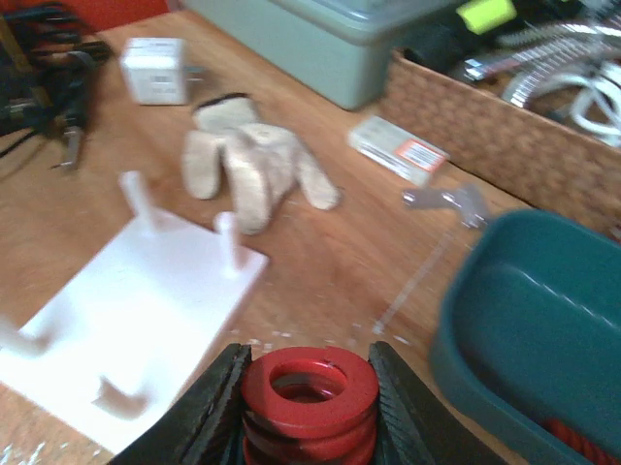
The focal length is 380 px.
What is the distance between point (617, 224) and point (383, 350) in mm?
345

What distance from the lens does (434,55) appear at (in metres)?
0.36

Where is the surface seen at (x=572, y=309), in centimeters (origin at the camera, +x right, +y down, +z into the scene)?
(21.6, 6.4, 30.3)

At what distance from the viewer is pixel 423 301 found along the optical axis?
11.94 inches

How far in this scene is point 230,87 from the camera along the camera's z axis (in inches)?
18.47

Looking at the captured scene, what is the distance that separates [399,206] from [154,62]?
29.7cm

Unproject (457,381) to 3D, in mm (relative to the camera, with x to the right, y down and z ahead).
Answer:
(88, 89, 220)

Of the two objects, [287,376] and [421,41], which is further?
[421,41]

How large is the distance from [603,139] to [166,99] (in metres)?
0.43

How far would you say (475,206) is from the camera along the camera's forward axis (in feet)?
1.14

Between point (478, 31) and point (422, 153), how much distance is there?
126 mm

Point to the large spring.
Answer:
(309, 399)

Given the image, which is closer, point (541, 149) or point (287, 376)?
point (287, 376)

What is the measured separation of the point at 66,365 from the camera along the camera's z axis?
0.799 feet

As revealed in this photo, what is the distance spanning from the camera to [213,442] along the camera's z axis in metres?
0.06

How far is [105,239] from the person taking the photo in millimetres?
320

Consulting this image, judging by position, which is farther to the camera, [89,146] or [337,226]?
[89,146]

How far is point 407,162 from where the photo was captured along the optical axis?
379 mm
